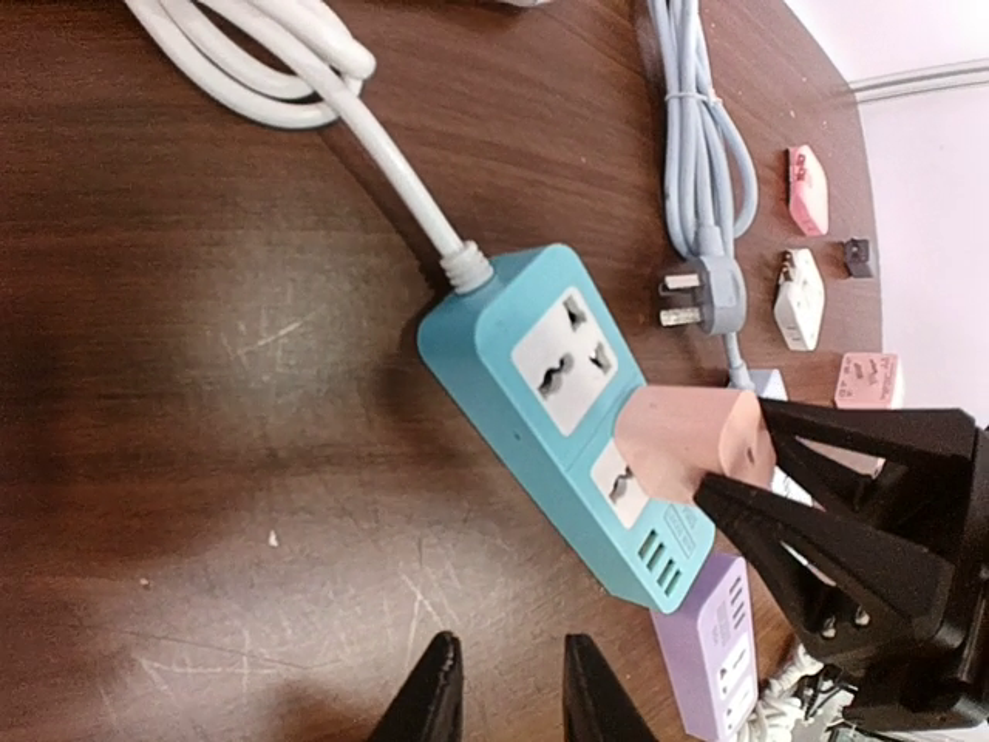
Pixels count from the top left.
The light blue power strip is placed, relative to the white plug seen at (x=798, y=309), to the left in this shot.
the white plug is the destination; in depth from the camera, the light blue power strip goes farther
